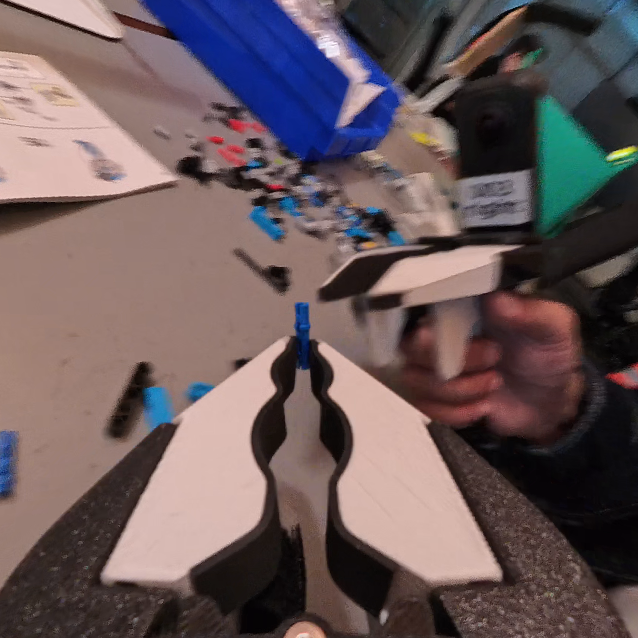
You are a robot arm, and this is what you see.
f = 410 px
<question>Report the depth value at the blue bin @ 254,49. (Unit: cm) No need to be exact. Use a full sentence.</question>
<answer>In camera coordinates, the blue bin @ 254,49 has a depth of 49 cm.</answer>
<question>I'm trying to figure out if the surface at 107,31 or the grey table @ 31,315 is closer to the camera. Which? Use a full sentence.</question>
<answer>Weighing the surface at 107,31 against the grey table @ 31,315 for camera distance, the nearer is the grey table @ 31,315.</answer>
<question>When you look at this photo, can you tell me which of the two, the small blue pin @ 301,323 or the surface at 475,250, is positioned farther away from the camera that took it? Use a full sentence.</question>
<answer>Comparing how far the small blue pin @ 301,323 and the surface at 475,250 are from the camera, the farther is the surface at 475,250.</answer>
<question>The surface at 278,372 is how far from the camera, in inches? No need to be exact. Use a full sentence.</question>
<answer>The surface at 278,372 has a depth from the camera of 4 in.</answer>
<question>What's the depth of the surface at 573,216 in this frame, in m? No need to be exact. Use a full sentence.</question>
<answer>Relative to the camera, the surface at 573,216 sits at a depth of 1.31 m.</answer>
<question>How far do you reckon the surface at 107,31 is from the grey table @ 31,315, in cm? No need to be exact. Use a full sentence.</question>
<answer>From the surface at 107,31 to the grey table @ 31,315 it is 35 cm.</answer>
